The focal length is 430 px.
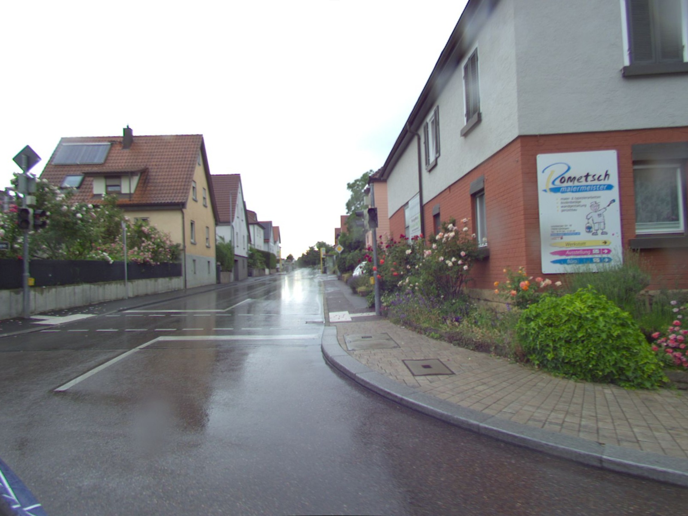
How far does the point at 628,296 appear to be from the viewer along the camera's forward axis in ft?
20.3

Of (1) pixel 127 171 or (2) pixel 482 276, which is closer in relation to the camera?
(2) pixel 482 276

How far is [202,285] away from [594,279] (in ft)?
89.0

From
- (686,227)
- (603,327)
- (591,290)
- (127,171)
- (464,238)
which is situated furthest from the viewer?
(127,171)

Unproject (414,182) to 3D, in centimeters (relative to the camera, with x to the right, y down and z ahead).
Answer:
(263, -275, 1600)

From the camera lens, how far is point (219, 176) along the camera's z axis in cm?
4396

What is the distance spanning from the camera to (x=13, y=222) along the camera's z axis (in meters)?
12.0

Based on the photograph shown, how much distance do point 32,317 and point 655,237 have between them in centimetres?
1499

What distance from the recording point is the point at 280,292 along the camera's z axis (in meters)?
69.4

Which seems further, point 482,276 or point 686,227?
point 482,276

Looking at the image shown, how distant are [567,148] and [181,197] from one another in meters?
23.5

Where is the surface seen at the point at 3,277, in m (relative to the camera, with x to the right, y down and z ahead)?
(-9.11, 0.50, 11.32)

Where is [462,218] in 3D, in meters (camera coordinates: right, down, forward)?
(2.95, -0.95, 10.72)

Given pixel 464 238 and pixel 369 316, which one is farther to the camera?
pixel 369 316

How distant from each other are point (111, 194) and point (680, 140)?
27644mm

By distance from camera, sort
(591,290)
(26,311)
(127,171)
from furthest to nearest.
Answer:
1. (127,171)
2. (26,311)
3. (591,290)

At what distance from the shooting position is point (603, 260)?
717 centimetres

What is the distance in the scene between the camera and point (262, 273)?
2409 inches

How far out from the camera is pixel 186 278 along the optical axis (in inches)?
1047

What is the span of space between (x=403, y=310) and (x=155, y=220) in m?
20.7

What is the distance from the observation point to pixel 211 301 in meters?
32.5

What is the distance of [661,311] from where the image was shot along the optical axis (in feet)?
19.5

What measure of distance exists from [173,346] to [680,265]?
82.3 feet
